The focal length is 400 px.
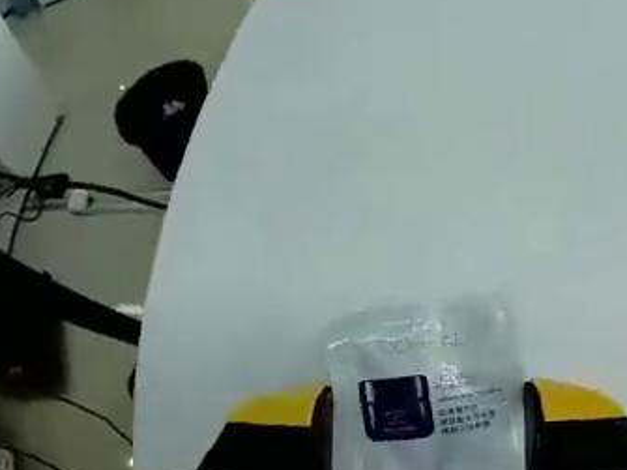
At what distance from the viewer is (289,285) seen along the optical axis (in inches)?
6.76

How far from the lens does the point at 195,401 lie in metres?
0.160

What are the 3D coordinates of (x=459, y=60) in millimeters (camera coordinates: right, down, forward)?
(83, -104, 207)

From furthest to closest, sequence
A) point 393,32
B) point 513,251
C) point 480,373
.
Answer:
point 393,32 > point 513,251 > point 480,373

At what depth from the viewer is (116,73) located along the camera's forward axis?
1562 mm

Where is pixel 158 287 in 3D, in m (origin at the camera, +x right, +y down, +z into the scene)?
(-0.079, 0.026, 0.186)

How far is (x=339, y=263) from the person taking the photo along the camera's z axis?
6.72 inches

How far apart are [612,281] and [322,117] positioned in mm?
168

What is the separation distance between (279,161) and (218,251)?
55 mm

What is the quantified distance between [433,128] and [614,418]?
0.527 feet

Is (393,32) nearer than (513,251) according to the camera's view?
No

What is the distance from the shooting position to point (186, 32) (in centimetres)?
157.2

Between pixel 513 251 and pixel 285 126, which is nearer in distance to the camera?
pixel 513 251

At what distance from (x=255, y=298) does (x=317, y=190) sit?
59 mm

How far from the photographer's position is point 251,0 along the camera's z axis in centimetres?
157.5

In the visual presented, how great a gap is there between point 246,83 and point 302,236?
11.3 centimetres

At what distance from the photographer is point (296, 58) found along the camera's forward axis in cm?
23.2

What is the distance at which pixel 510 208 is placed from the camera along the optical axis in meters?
0.163

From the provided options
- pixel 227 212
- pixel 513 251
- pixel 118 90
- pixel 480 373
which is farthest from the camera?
pixel 118 90

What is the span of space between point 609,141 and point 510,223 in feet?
0.275

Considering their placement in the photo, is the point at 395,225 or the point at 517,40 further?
the point at 517,40

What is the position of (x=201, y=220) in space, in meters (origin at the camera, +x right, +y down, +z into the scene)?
(-0.058, -0.007, 0.196)

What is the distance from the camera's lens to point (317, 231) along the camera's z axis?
0.179m
